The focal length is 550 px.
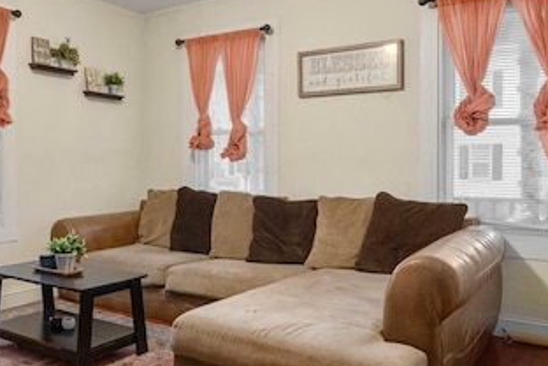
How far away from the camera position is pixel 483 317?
3.05 meters

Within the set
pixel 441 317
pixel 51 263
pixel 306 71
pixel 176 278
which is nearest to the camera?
pixel 441 317

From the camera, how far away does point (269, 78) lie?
4624 millimetres

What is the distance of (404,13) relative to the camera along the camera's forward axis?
13.5ft

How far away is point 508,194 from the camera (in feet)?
12.5

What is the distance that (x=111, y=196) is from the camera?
16.5 feet

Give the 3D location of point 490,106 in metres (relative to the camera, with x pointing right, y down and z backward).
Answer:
(1.40, -0.50, -3.75)

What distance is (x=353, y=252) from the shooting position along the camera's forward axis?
3.70 meters

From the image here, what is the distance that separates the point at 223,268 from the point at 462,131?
1876 mm

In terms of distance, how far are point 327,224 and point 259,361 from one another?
178 centimetres

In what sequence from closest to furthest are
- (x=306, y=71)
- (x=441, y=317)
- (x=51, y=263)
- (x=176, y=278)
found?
(x=441, y=317)
(x=51, y=263)
(x=176, y=278)
(x=306, y=71)

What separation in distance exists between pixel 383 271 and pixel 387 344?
1.32 metres

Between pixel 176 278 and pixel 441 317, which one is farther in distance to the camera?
pixel 176 278

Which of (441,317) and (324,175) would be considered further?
(324,175)

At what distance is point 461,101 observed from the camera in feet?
12.9

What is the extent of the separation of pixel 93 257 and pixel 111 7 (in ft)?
7.84

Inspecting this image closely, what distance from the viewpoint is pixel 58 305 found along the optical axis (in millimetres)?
4118

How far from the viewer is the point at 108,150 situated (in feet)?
16.3

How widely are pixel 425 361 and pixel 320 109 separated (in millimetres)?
2590

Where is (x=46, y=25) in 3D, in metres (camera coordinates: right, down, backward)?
(-1.89, -1.31, -4.37)

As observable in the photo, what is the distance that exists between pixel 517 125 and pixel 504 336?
1.39 metres

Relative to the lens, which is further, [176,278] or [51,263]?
[176,278]

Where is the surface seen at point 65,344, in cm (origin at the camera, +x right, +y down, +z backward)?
(-115, 89, -290)
